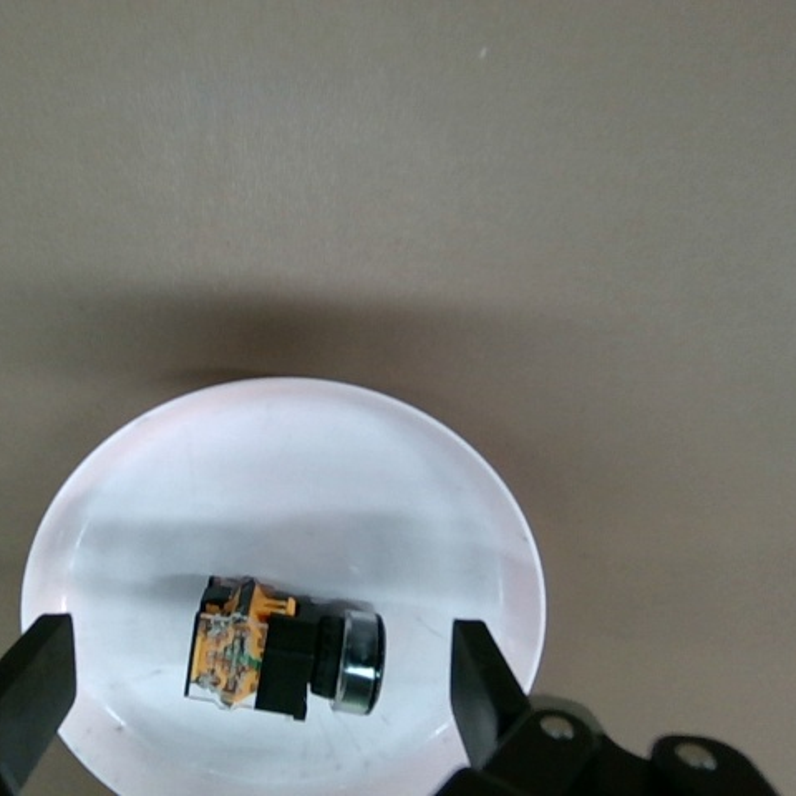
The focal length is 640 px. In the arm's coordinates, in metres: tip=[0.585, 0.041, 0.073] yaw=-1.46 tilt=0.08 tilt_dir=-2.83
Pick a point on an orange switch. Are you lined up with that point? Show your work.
Orange switch: at (274, 649)
Spot straight below the gripper: (276, 525)
Gap right in the picture ≈ -0.001 m
Gap up in the picture ≈ -0.033 m
Picture right, in the arm's axes = (cos(yaw), sin(yaw)) = (cos(-1.46), sin(-1.46)) = (0.111, -0.994)
Picture up, in the arm's axes = (-sin(yaw), cos(yaw)) = (0.994, 0.111)
Move = gap right × picture right + gap up × picture up = -0.001 × (0.111, -0.994) + (-0.033) × (0.994, 0.111) = (-0.033, -0.003) m
Goal = tip + move = (0.585, 0.041) + (-0.033, -0.003) = (0.552, 0.038) m
Distance to move = √((-0.033)² + (-0.003)²) = 0.033 m
Lined up (within 0.02 m)? 0.033 ≥ 0.02, so no
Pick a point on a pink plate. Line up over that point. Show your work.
Pink plate: at (274, 480)
Spot straight below the gripper: (276, 525)
Gap right in the picture ≈ 0.000 m
Gap up in the picture ≈ 0.018 m
Picture right, in the arm's axes = (cos(yaw), sin(yaw)) = (cos(-1.46), sin(-1.46)) = (0.111, -0.994)
Picture up, in the arm's axes = (-sin(yaw), cos(yaw)) = (0.994, 0.111)
Move = gap right × picture right + gap up × picture up = 0.000 × (0.111, -0.994) + 0.018 × (0.994, 0.111) = (0.018, 0.002) m
Goal = tip + move = (0.585, 0.041) + (0.018, 0.002) = (0.603, 0.043) m
Distance to move = √(0.018² + 0.002²) = 0.018 m
Lined up before moving (within 0.02 m)? 0.018 < 0.02, so yes
